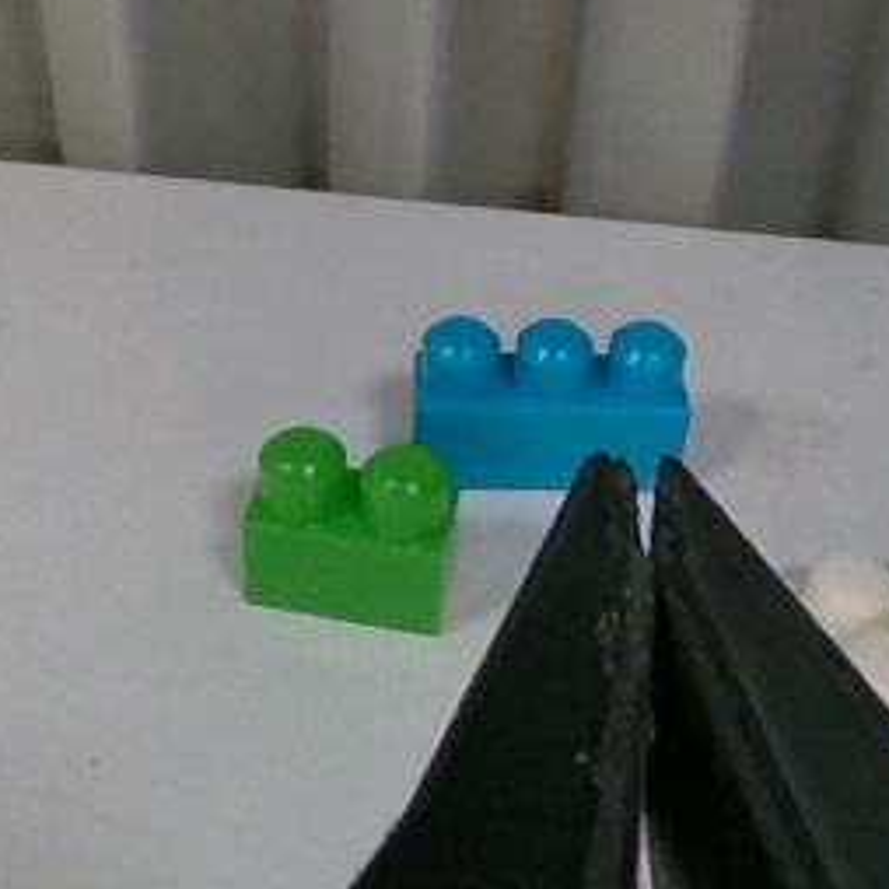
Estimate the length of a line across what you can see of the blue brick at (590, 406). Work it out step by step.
True span: about 9.6 cm
Edges: (413, 400), (689, 410)
Span in pixels = sqrt((689 - 413)^2 + (410 - 400)^2) = 276 px
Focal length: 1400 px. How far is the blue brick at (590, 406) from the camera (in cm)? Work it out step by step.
Depth = focal length * true span / span in pixels = 1400 * 9.6 / 276 = 48.7 cm
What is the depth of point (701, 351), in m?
0.594
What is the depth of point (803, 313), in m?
0.628
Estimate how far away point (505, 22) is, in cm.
68.1
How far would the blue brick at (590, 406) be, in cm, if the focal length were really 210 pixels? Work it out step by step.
Depth = focal length * true span / span in pixels = 210 * 9.6 / 276 = 7.3 cm
